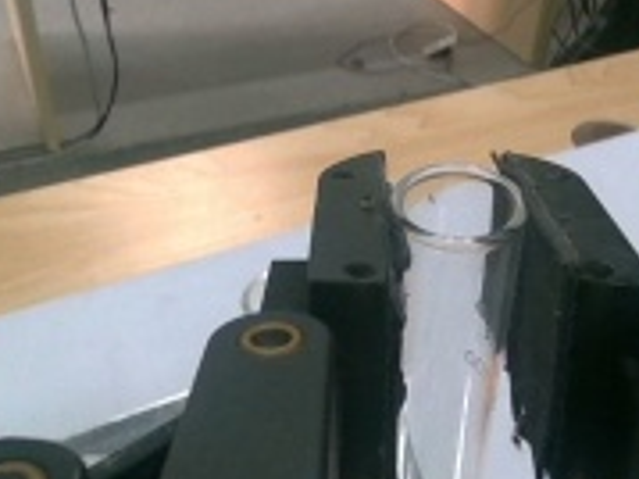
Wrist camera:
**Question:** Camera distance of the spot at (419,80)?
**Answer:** Roughly 1.87 meters.

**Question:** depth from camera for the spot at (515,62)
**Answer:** Roughly 1.94 meters.

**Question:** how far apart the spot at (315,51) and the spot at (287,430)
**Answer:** Roughly 1.97 meters.

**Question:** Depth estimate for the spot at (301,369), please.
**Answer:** Roughly 0.07 meters.

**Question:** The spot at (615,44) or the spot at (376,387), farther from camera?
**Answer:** The spot at (615,44).

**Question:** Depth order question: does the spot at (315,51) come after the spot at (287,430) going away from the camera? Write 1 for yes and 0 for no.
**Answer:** 1

